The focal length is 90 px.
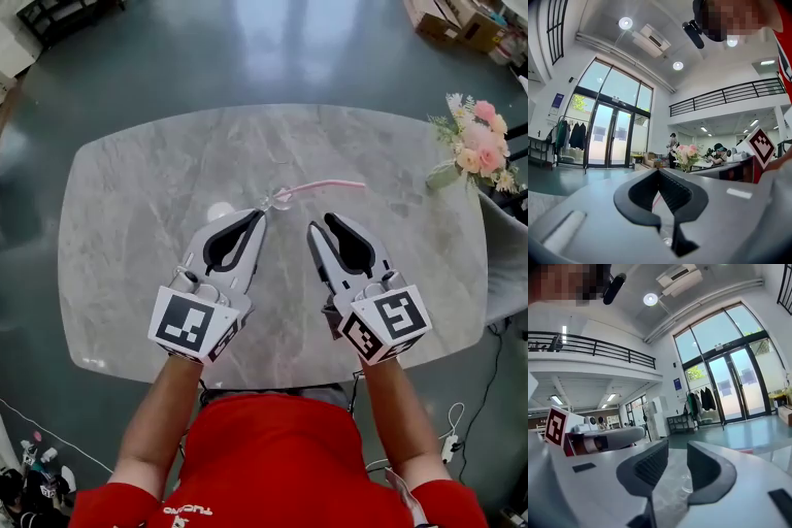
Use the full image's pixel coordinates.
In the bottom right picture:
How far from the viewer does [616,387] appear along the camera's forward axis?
13.218 feet

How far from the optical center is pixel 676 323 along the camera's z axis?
319.9 centimetres

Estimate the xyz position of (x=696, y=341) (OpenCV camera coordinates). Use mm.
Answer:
(1379, -2251, 2958)

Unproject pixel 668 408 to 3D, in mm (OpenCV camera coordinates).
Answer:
(348, 556, 3687)

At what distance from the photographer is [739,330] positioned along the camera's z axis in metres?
1.753

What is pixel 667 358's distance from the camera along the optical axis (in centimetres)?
365.9

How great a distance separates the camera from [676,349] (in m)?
3.494

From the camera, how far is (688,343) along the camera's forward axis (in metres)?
3.200

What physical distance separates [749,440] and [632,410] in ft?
20.722

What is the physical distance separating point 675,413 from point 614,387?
298.6cm

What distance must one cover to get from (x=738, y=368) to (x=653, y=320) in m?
4.587

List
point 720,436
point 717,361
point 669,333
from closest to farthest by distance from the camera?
point 720,436
point 717,361
point 669,333

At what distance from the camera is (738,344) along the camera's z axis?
184.3 centimetres

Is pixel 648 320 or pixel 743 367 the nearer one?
pixel 743 367

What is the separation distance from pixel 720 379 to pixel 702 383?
69.3 centimetres

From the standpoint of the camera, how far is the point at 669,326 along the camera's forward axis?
3258mm

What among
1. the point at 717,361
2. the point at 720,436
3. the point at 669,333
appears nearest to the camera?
the point at 720,436

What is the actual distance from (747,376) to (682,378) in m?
2.340

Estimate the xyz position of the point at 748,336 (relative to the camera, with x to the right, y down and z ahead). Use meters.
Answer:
(2.779, -2.039, 1.563)

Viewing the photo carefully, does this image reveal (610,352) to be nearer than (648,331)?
Yes

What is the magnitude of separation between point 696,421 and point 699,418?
0.524ft

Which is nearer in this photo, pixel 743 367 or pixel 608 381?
pixel 743 367

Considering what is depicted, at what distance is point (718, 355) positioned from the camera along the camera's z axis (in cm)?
241.9
